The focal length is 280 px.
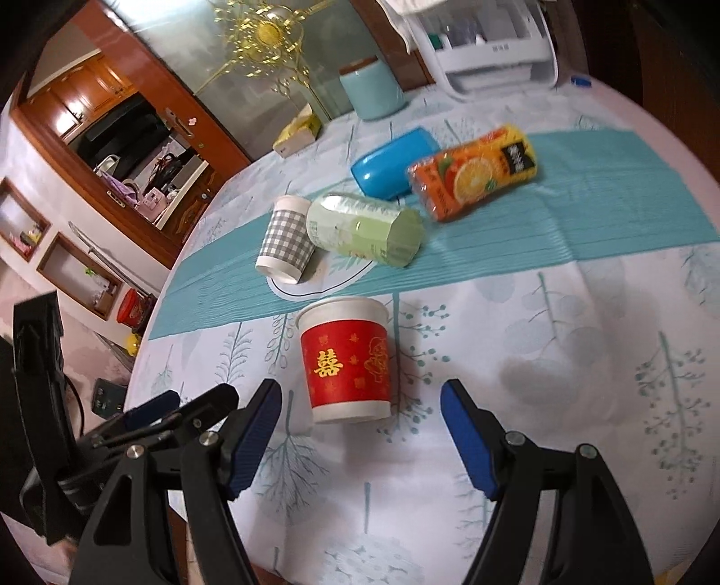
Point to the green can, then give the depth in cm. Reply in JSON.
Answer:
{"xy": [365, 232], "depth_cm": 22.8}

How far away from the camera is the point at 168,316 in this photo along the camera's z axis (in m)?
0.480

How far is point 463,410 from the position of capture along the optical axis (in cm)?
9.2

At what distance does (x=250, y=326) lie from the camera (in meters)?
0.319

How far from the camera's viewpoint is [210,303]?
1.317ft

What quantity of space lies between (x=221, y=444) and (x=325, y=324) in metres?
0.109

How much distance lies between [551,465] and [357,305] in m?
0.141

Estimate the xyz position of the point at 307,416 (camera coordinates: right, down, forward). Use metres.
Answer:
(-0.046, 0.092, 0.222)

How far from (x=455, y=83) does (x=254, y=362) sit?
557 mm

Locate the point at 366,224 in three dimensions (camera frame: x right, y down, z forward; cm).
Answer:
(0.5, -7.2, 22.6)

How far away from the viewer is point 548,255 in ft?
0.623

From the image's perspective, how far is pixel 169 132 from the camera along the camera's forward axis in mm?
1587

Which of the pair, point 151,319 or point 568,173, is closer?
point 568,173

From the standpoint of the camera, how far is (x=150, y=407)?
0.568 ft

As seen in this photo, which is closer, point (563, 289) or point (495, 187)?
point (563, 289)

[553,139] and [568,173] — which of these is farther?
[553,139]

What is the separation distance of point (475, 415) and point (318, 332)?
0.113m

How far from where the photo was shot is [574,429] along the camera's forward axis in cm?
12.5
